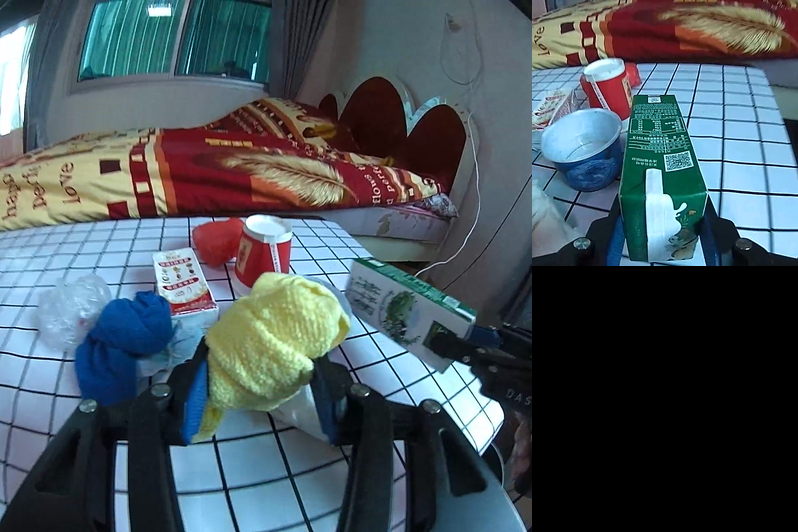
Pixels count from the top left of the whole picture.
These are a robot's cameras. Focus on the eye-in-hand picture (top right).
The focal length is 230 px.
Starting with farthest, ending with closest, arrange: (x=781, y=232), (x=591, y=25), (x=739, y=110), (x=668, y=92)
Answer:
(x=591, y=25) > (x=668, y=92) > (x=739, y=110) > (x=781, y=232)

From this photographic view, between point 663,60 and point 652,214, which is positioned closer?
point 652,214

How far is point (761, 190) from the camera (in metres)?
0.194

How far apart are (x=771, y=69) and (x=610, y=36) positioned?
39.6 cm

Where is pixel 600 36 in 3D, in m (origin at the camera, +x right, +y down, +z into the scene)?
(-0.159, -0.240, 0.507)

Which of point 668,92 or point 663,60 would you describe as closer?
point 668,92

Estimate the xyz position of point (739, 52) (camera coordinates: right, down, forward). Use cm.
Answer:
(16.5, -17.8, 45.6)

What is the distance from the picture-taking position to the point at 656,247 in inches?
4.16

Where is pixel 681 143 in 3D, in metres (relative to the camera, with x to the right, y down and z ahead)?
(0.009, 0.006, 0.123)

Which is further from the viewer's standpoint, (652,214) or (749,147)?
(749,147)

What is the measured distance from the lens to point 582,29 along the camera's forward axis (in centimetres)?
51.0

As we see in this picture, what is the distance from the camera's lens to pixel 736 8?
19.02 inches

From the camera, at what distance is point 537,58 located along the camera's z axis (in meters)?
0.555

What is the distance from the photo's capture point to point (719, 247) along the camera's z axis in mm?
75

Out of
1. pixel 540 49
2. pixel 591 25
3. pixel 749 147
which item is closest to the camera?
pixel 749 147

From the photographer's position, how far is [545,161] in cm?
25.3

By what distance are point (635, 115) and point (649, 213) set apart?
77 millimetres

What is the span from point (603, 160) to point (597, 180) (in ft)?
0.079

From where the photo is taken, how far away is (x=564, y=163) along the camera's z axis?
180mm

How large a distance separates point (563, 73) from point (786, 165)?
1.631 feet

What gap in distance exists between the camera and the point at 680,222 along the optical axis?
9.9 cm

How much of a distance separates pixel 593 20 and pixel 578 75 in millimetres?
183
